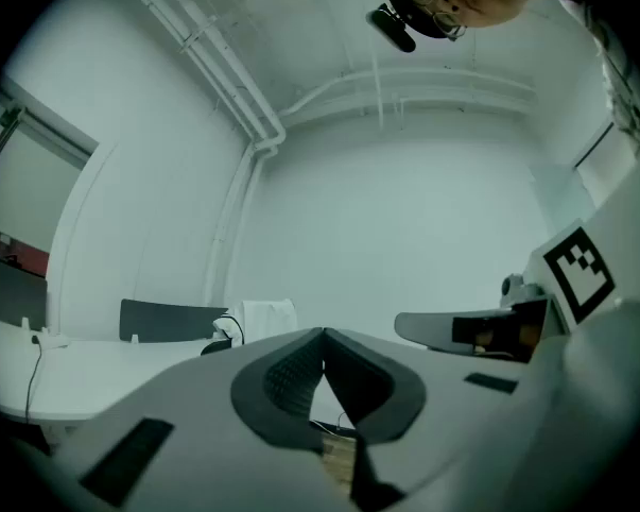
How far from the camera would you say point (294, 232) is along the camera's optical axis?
60.39 inches

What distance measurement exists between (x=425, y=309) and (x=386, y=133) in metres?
1.905

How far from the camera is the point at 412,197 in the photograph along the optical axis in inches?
49.08

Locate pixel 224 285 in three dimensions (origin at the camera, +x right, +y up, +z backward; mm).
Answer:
(-845, -263, -1294)

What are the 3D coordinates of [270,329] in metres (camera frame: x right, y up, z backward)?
(-0.188, -0.279, -0.562)

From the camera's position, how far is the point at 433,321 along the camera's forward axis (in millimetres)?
110

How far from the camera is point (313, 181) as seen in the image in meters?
1.632

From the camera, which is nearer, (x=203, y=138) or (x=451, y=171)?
(x=203, y=138)

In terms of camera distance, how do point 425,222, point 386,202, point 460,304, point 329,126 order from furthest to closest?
point 329,126 → point 386,202 → point 425,222 → point 460,304

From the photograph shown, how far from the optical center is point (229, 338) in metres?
0.484

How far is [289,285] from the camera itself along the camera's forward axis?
55.36 inches

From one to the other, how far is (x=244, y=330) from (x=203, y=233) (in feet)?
3.373

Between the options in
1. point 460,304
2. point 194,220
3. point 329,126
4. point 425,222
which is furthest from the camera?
point 329,126

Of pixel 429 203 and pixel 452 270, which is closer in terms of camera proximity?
pixel 452 270

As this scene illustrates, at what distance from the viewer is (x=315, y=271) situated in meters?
1.362

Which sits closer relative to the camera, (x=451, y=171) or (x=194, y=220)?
(x=194, y=220)

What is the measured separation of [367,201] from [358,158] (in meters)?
0.571

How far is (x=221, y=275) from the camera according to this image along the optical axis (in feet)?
4.215

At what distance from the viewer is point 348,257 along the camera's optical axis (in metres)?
1.300

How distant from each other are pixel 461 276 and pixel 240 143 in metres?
2.395

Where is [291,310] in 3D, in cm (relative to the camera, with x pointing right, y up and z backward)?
(-12.6, -24.2, -68.2)

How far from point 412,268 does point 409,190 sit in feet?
2.330

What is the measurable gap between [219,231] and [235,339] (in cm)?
104.1
